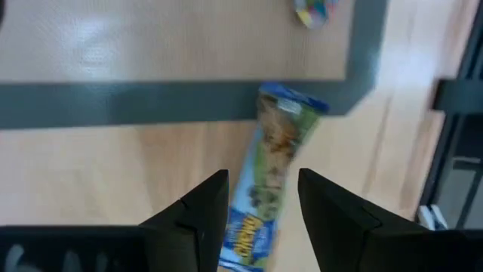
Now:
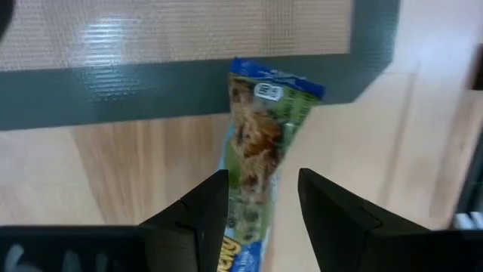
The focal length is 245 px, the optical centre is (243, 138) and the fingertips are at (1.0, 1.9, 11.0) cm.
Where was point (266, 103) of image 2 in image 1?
[287, 113]
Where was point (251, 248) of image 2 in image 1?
[268, 226]
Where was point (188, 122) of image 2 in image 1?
[224, 125]
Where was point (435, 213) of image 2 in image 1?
[404, 205]
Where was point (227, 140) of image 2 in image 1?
[256, 139]
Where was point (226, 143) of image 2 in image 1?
[256, 142]
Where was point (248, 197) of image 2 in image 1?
[271, 183]
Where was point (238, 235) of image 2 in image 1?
[260, 213]
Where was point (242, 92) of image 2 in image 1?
[269, 105]
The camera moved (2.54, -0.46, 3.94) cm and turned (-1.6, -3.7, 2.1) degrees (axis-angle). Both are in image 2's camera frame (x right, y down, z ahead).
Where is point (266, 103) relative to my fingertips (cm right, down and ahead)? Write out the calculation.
Match in image 1: (287, 113)
Lens distortion: small
Without the rotation = (287, 113) rotated by (1.6, 3.7, -2.1) degrees = (303, 104)
Parallax in x = 303 - 266 = 37 px
Pixels from centre = 303 - 243 = 60 px
Depth = (focal length * move right - pixels from centre * move ahead) / parallax = (245 * 2.54 - 60 * 3.94) / 37 = (622.3 - 236.4) / 37 = 385.9 / 37 = 10.4 cm
Right of the camera = (x - centre x) * depth / focal length = (266 - 243) * 10.4 / 245 = 1.0 cm
Down from the camera = (y - centre y) * depth / focal length = (103 - 138) * 10.4 / 245 = -1.5 cm
From the fingertips = (right, down, depth) - fingertips = (1.0, -1.5, 10.4) - (1.0, 1.9, 11.0) = (0.0, -3.4, -0.6) cm
Between the fingers? no
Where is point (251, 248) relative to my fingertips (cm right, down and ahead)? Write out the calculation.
Match in image 1: (268, 226)
Lens distortion: small
Without the rotation = (268, 226) rotated by (1.6, 3.7, -2.1) degrees = (287, 218)
Parallax in x = 287 - 251 = 36 px
Pixels from centre = 287 - 243 = 44 px
Depth = (focal length * move right - pixels from centre * move ahead) / parallax = (245 * 2.54 - 44 * 3.94) / 36 = (622.3 - 173.36) / 36 = 448.94 / 36 = 12.5 cm
Right of the camera = (x - centre x) * depth / focal length = (251 - 243) * 12.5 / 245 = 0.4 cm
Down from the camera = (y - centre y) * depth / focal length = (248 - 138) * 12.5 / 245 = 5.6 cm
From the fingertips = (right, down, depth) - fingertips = (0.4, 5.6, 12.5) - (1.0, 1.9, 11.0) = (-0.6, 3.7, 1.5) cm
Between the fingers? no
